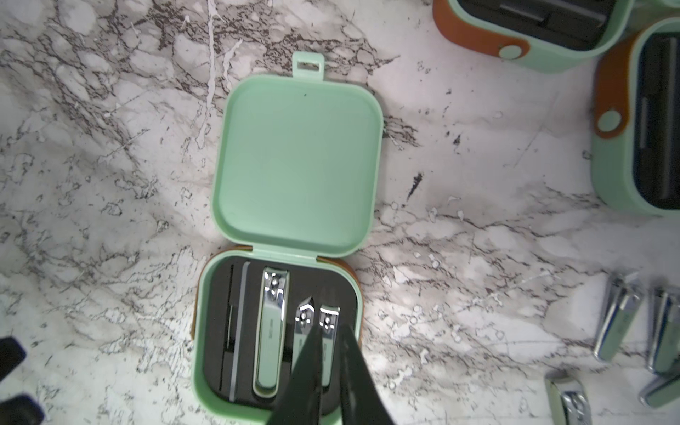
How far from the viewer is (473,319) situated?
168mm

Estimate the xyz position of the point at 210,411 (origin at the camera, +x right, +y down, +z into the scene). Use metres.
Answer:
(-0.082, 0.128, 0.160)

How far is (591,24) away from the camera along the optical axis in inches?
5.83

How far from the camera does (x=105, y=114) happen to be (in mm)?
176

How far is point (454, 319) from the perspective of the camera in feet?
0.552

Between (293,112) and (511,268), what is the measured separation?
0.606 ft

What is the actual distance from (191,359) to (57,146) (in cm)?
17.9

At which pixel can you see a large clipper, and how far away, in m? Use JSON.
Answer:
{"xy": [271, 330], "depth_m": 0.160}

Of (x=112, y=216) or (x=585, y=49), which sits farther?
(x=112, y=216)

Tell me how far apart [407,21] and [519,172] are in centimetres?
12.4

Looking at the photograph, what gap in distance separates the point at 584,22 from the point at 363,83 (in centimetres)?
13.9

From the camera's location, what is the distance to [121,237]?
0.177 metres

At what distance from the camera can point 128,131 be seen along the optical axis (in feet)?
0.575

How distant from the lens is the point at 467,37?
15.2cm

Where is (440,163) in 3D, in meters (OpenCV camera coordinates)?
(0.075, -0.028, 0.166)

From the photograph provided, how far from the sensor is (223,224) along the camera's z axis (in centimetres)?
16.8
